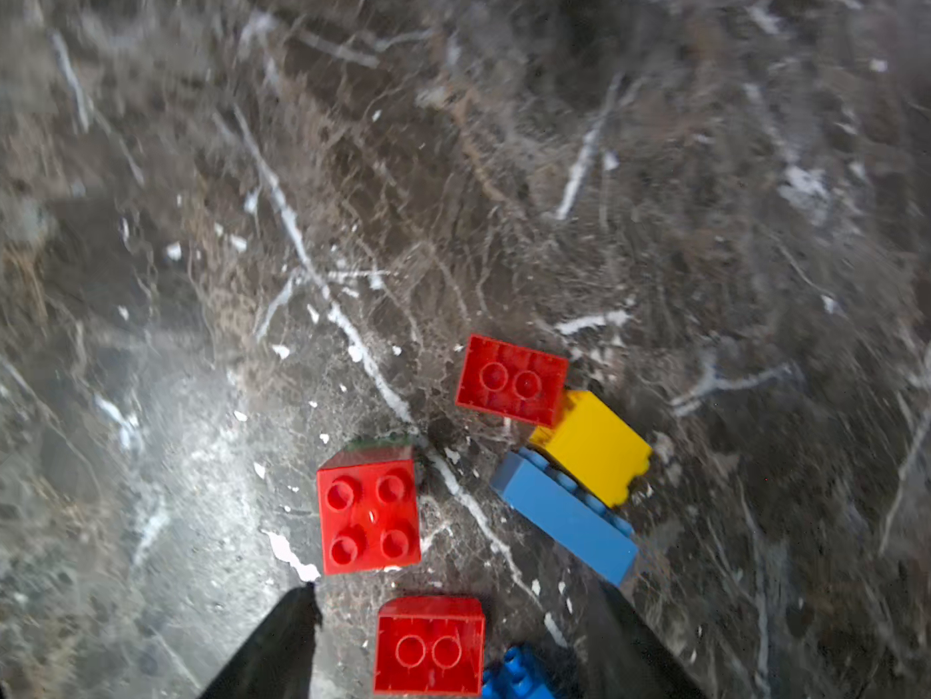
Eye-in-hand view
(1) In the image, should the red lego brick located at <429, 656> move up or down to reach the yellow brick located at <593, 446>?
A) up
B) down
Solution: A) up
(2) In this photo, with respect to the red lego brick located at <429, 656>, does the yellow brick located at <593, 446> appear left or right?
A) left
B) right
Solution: B) right
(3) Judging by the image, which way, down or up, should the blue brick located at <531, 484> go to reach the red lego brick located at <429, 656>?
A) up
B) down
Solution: B) down
